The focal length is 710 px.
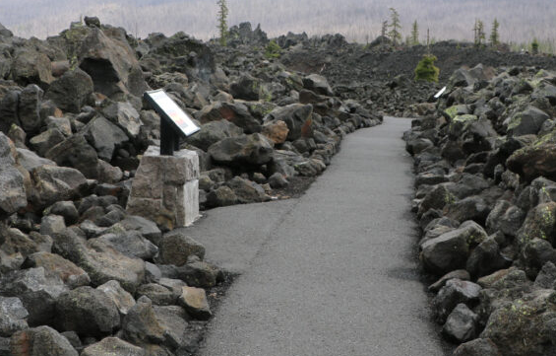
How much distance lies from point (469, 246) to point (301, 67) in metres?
61.6

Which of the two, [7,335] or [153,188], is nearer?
[7,335]

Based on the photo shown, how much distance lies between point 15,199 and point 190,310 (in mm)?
2066

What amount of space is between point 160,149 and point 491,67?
168 feet

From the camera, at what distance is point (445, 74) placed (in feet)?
208

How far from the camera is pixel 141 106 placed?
56.8 ft

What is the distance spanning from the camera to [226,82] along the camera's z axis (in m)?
29.0

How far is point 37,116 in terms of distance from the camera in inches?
514

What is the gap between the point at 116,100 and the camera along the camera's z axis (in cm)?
1695

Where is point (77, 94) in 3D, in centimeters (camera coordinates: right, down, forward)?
(-413, -174, 1496)

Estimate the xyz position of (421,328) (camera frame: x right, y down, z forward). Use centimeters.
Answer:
(147, 153, 729)

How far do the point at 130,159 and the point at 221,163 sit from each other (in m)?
1.82

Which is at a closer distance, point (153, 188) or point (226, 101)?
point (153, 188)

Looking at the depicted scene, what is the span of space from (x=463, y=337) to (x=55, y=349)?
3707mm

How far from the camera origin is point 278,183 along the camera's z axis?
46.6 feet

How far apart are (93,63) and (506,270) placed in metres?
12.6

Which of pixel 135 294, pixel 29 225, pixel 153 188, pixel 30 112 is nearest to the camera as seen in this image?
pixel 135 294

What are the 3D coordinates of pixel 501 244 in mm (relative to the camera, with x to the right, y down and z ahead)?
(2731, 805, 8604)

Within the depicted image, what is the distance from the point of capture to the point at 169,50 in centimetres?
2840

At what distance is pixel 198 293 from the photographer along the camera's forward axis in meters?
7.79

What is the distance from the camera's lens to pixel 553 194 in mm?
8553

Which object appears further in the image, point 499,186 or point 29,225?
point 499,186

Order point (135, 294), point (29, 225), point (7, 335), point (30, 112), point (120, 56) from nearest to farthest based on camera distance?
point (7, 335)
point (135, 294)
point (29, 225)
point (30, 112)
point (120, 56)
